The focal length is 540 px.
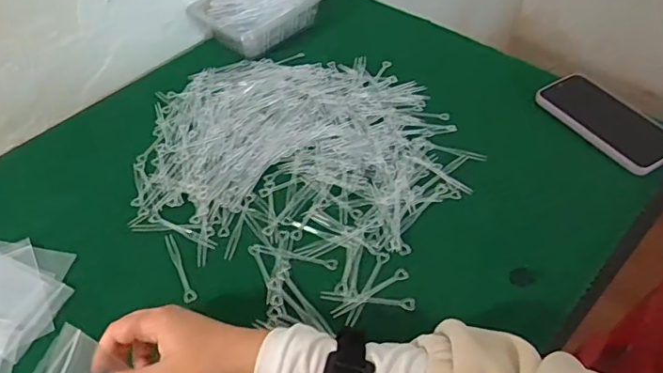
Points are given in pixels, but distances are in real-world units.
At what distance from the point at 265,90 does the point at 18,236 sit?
332 millimetres

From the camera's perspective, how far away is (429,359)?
39.6cm

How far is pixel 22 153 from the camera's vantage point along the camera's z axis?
25.89 inches

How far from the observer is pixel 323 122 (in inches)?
25.49

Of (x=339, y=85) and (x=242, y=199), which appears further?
(x=339, y=85)

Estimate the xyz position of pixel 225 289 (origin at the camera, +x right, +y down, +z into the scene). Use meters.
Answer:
(-0.103, 0.100, 0.520)

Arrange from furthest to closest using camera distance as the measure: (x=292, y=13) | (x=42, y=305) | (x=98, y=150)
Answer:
(x=292, y=13) > (x=98, y=150) > (x=42, y=305)

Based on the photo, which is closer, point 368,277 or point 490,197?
point 368,277

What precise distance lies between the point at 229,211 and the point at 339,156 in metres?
0.139

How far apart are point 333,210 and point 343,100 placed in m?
0.171

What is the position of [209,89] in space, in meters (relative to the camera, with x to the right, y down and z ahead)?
(-0.161, -0.127, 0.705)

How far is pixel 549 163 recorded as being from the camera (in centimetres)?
59.4

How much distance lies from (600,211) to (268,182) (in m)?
0.348

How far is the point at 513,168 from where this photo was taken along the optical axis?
1.975ft

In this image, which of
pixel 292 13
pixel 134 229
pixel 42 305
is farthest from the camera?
pixel 292 13

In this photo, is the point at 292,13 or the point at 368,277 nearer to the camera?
the point at 368,277

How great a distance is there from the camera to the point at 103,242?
557 mm

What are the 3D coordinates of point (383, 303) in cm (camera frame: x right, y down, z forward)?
(4.7, 10.8, 50.3)

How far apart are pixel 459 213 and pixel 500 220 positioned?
0.042 metres

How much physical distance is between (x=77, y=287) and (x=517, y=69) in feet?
1.886

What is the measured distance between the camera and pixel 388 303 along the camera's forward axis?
50.3 cm

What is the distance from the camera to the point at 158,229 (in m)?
0.567

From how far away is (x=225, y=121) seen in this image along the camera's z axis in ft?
2.174
